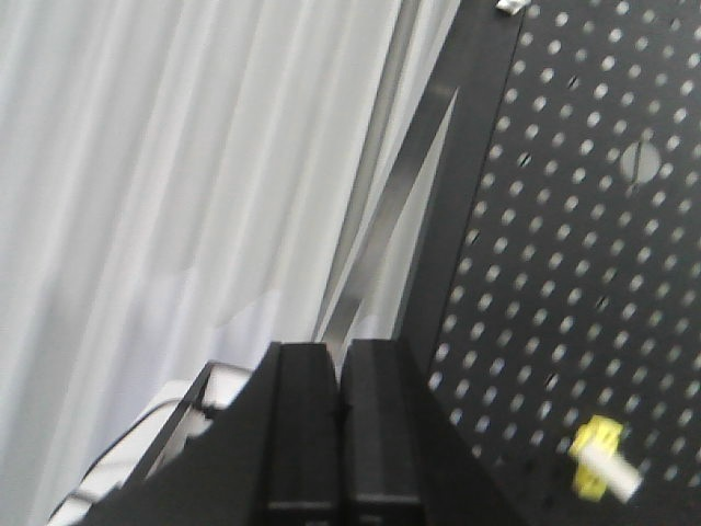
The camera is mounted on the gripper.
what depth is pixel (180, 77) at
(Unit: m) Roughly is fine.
0.97 meters
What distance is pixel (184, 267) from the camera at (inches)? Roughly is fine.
40 inches
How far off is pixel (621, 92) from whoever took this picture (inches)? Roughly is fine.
12 inches
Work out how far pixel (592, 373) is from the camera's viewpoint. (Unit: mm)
302 millimeters
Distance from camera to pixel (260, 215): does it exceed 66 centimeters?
yes
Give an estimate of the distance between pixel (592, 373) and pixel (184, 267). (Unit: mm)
833 millimeters
